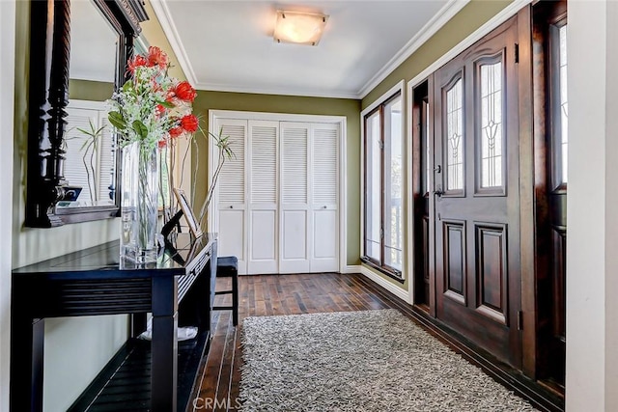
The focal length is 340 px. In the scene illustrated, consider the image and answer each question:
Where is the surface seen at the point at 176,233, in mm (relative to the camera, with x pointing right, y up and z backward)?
(-890, -188, -2281)

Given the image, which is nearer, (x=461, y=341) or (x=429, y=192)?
(x=461, y=341)

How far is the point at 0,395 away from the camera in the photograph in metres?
1.02

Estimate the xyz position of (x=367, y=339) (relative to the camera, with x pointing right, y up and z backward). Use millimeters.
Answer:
(428, -977, -2496)

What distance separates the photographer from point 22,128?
1153 mm

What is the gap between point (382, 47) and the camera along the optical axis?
348cm

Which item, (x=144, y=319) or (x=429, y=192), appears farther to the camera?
(x=429, y=192)

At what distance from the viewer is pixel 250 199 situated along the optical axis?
4.75m

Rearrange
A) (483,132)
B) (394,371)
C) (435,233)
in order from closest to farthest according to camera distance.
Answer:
(394,371)
(483,132)
(435,233)

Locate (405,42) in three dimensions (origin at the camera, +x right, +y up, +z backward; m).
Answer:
(0.95, 1.61, -3.36)

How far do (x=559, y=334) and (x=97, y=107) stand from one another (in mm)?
2650

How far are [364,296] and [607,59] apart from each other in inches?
116

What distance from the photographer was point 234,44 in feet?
11.2

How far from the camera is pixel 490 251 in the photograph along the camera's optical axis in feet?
7.54

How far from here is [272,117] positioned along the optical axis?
4.75 m

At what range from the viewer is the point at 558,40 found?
191cm

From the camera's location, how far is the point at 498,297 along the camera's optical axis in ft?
7.28

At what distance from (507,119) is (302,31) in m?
1.83

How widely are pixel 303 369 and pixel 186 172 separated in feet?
9.91

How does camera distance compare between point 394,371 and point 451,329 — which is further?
point 451,329

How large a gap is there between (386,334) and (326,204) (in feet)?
8.56

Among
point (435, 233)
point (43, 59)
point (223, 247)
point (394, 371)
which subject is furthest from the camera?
point (223, 247)

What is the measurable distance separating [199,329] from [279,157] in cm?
289
